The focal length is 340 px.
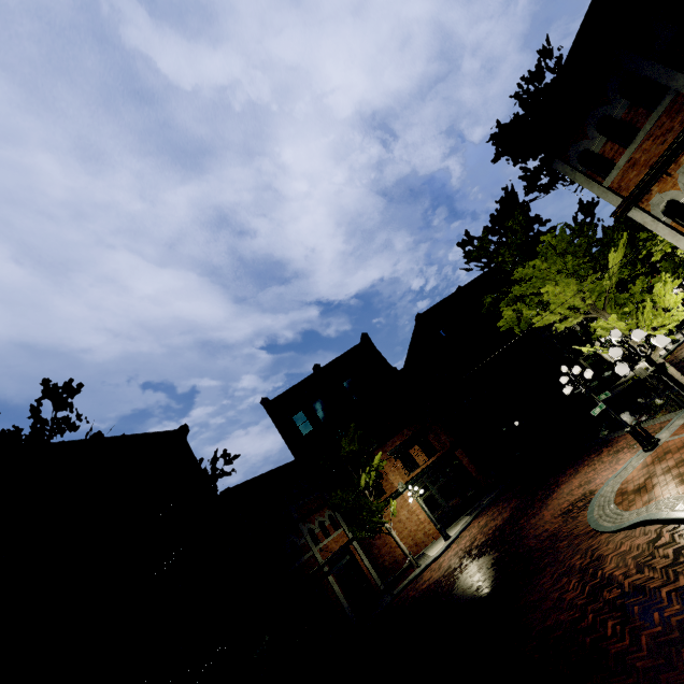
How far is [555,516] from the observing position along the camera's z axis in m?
12.8

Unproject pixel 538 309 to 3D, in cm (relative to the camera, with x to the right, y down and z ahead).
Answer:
(719, -120, 1256)

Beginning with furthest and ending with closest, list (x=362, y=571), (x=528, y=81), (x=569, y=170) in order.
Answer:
(x=362, y=571)
(x=528, y=81)
(x=569, y=170)

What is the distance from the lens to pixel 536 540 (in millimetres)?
12129

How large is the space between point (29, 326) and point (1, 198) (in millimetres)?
29331

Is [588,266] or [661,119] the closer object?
[661,119]

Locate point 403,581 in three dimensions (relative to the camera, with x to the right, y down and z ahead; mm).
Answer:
(3538, 13637, 19594)

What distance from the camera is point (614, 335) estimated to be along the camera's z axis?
7.75 metres

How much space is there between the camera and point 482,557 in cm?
1444

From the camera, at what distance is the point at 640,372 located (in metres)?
13.3

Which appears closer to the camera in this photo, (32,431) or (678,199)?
(32,431)

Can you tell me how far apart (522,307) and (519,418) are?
1705 centimetres

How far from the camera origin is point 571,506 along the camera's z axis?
12576 millimetres

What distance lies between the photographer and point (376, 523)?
67.8 ft

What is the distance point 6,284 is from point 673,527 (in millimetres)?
108857

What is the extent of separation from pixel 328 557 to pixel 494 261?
1925cm

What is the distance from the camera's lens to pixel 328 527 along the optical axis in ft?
74.7

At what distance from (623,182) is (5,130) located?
385ft

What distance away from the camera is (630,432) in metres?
11.8

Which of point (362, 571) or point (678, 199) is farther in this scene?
point (362, 571)

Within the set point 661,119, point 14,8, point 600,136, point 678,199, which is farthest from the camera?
point 14,8

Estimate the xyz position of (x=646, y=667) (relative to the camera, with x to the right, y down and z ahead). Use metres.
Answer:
(4.55, 4.85, 5.11)

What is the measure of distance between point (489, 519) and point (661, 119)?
18422 mm
